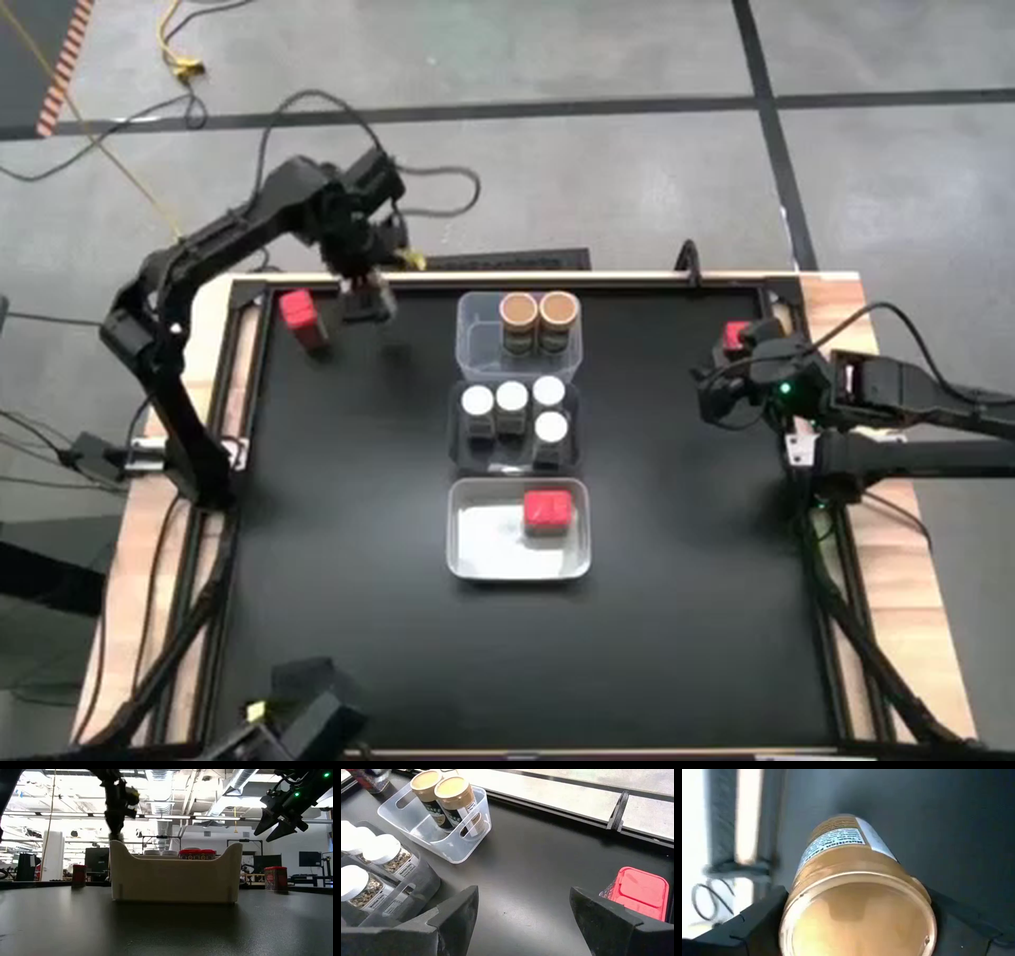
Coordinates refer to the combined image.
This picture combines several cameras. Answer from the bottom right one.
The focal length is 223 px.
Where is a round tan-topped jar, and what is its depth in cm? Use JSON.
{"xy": [856, 911], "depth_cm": 7.8}
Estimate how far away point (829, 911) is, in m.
0.08
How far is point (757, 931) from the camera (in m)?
0.06
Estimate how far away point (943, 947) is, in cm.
7.9
